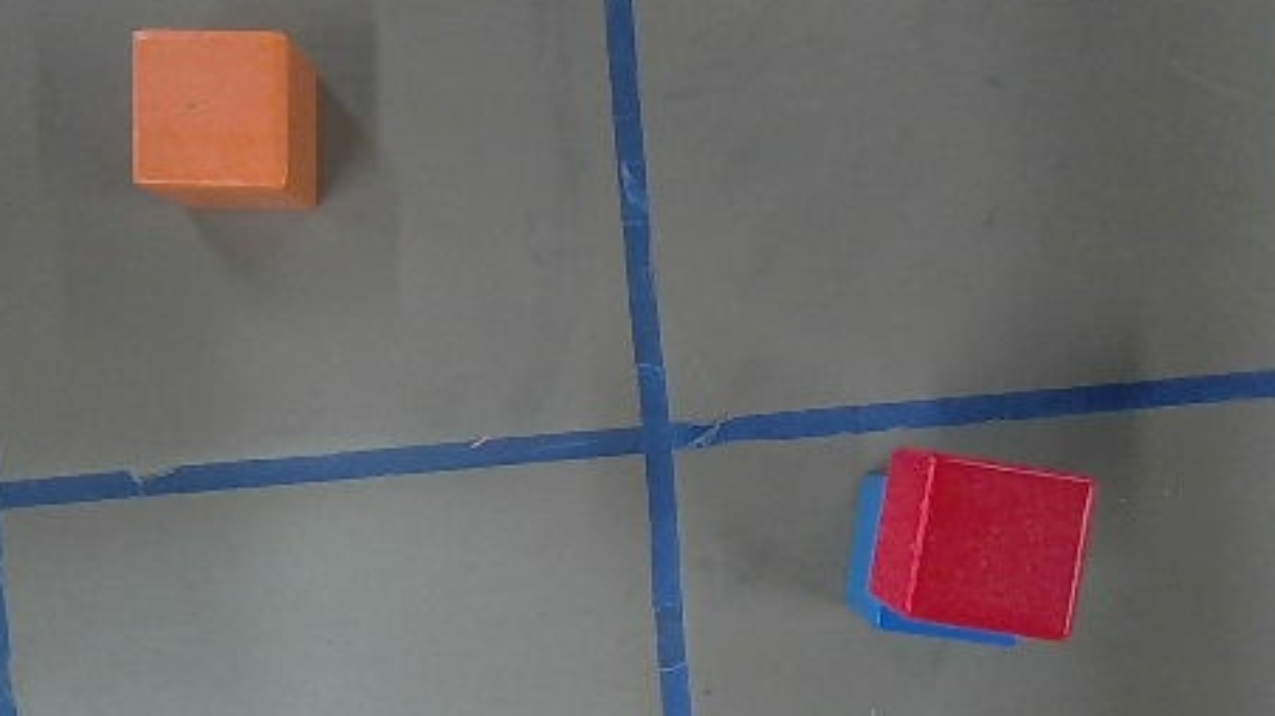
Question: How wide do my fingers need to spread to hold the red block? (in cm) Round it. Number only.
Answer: 6

